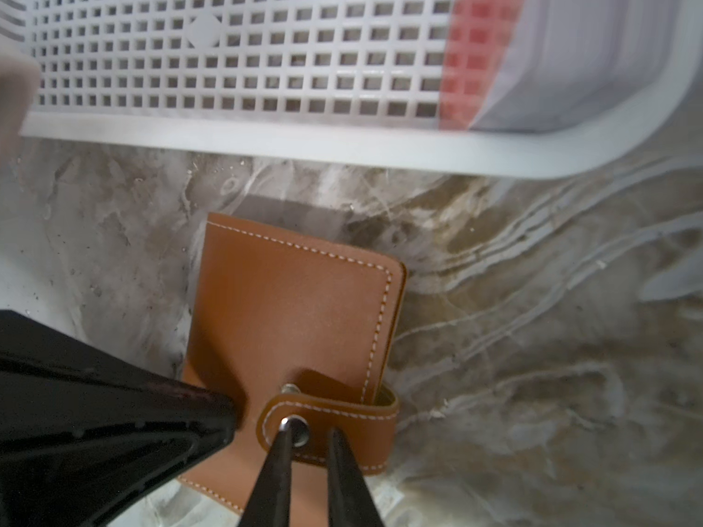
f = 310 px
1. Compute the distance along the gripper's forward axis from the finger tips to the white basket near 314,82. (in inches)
~2.8in
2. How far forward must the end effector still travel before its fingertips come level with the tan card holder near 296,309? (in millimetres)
~25mm
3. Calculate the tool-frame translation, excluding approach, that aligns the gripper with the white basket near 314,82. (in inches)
0.1in to the right; 3.7in up
